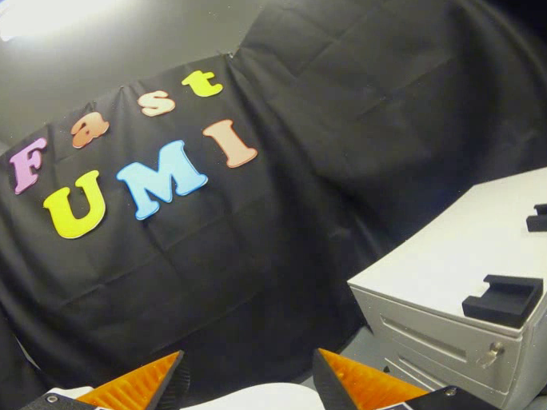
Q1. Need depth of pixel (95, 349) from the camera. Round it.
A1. About 76 cm.

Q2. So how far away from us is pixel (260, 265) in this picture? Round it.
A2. Somewhere near 112 cm.

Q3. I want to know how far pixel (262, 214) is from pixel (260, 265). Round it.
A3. The distance is about 26 cm.

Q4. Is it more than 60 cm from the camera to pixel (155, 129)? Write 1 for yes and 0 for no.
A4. 1

